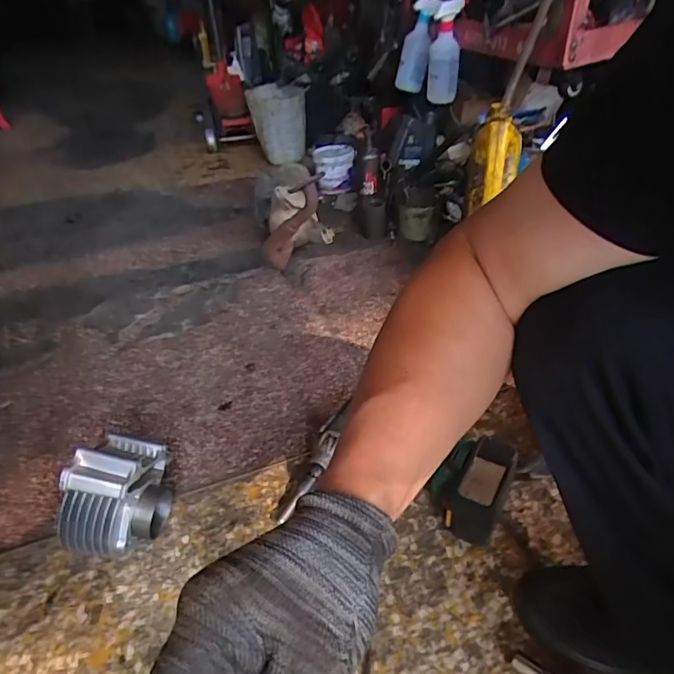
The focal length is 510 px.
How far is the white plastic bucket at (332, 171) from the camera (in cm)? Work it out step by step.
Edge pixels: (333, 143), (333, 194)
True size ~ 14.5 cm
Size in the image = 194 - 143 = 51 px
Depth = focal length * true size / size in the image = 510 * 14.5 / 51 = 145.0 cm
